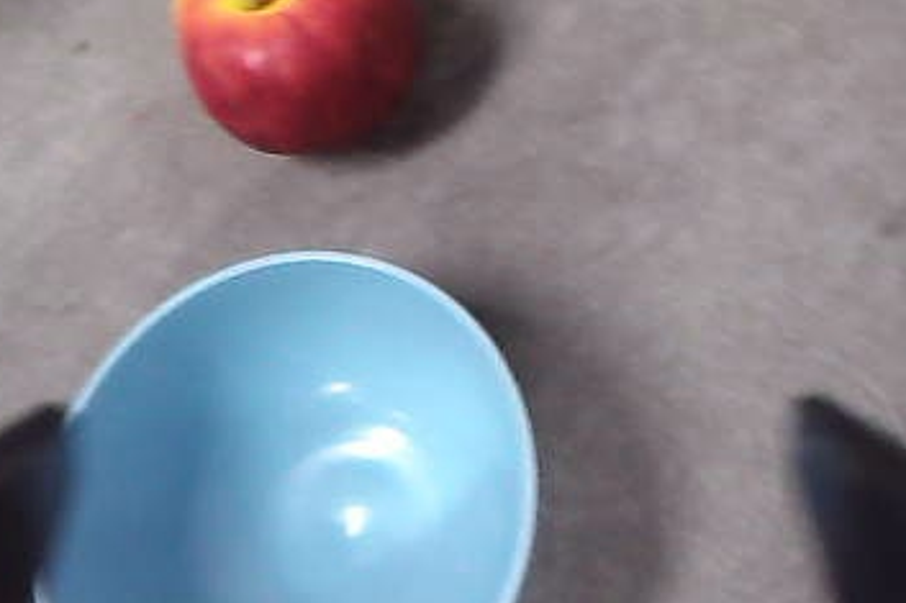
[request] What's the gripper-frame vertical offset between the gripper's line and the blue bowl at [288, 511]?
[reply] down by 5.2 inches
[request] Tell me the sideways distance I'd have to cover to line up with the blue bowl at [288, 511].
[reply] left by 1.6 inches
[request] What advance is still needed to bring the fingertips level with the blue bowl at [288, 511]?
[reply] 6.2 inches
